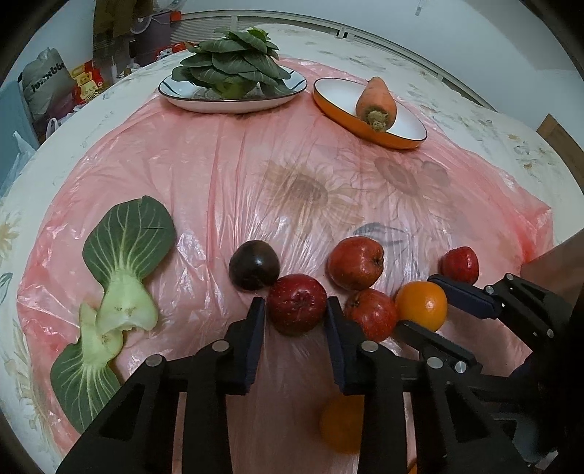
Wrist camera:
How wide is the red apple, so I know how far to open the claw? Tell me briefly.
roughly 29 millimeters

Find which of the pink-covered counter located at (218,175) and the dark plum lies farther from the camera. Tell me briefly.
The pink-covered counter is further.

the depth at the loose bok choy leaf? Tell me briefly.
97 millimeters from the camera.

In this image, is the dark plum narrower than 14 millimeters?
Nope.

